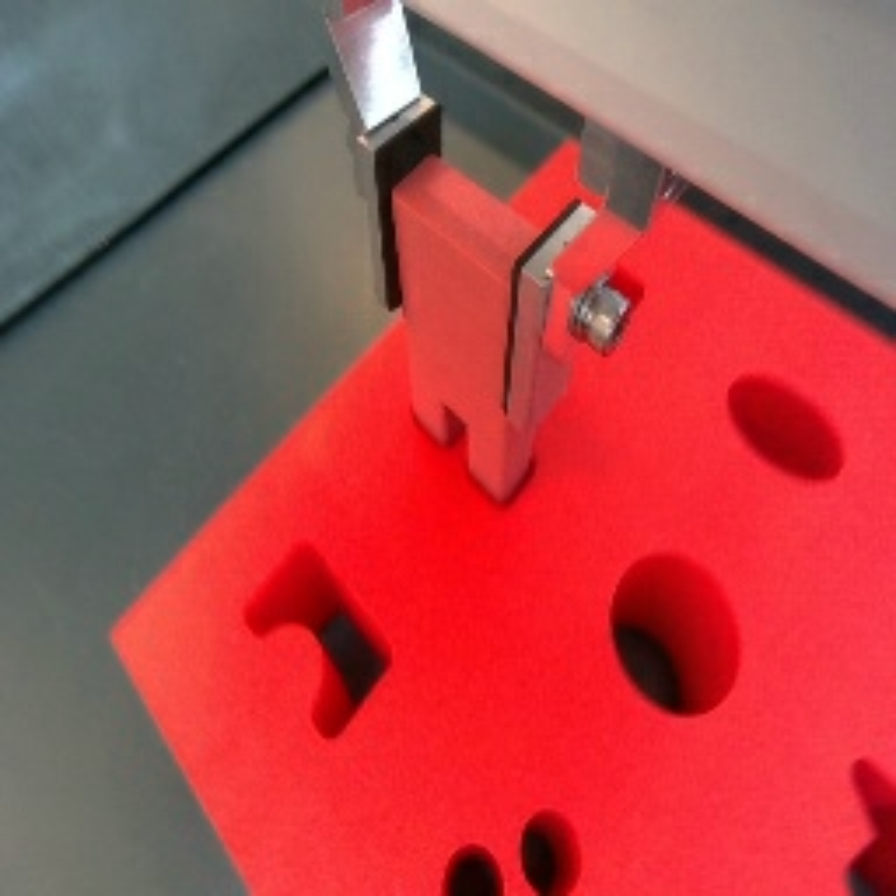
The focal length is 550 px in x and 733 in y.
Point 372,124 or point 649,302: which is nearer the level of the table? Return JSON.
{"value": "point 649,302"}
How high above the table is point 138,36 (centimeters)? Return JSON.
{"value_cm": 4.5}
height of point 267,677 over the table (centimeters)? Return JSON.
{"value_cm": 4.9}
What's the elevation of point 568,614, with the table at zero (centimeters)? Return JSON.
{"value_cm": 4.9}
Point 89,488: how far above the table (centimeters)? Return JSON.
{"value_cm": 0.0}
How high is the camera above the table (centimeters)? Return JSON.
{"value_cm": 20.0}
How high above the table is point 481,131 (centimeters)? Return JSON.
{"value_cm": 0.0}
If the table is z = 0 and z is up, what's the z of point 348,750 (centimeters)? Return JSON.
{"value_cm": 4.9}
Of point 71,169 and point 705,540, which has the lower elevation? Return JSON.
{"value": "point 71,169"}
